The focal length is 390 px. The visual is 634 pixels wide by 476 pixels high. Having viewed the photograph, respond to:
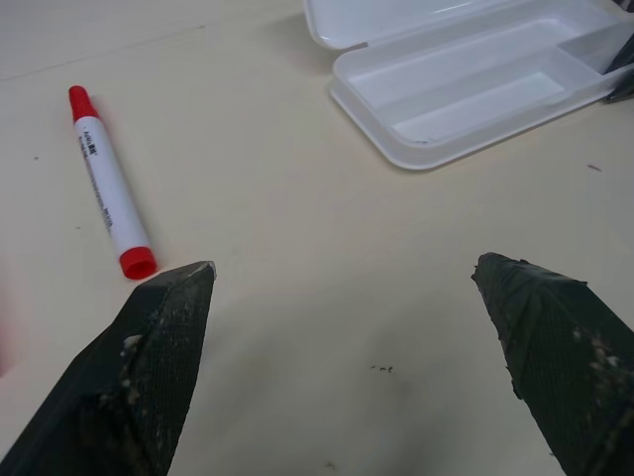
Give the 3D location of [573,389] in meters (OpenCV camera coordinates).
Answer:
(0.044, 0.026, 0.066)

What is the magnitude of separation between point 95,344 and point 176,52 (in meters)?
0.24

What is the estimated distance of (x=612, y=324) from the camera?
6.5 centimetres

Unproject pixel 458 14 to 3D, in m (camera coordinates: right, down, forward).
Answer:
(0.095, -0.152, 0.258)

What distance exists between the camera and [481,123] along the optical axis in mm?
197

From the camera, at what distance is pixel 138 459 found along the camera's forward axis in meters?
0.06

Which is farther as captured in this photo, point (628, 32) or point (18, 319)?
point (628, 32)

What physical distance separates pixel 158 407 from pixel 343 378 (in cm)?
8.6

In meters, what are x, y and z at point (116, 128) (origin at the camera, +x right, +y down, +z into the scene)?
(-0.111, -0.063, 0.215)

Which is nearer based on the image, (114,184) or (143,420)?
(143,420)

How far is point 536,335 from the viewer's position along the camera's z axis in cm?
7.6

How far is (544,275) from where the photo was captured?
0.08 meters

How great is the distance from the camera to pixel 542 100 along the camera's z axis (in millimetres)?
211

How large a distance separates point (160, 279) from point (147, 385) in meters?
0.03

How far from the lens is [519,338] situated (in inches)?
3.23

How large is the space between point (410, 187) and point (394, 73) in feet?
0.31

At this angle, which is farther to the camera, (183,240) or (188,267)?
(183,240)

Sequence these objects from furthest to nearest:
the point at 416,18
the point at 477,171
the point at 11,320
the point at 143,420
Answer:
1. the point at 416,18
2. the point at 477,171
3. the point at 11,320
4. the point at 143,420

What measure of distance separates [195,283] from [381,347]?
0.08m

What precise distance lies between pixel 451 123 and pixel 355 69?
68 millimetres

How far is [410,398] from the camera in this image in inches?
5.22

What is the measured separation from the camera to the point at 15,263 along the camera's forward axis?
0.17m

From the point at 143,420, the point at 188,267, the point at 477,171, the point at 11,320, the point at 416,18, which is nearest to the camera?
the point at 143,420
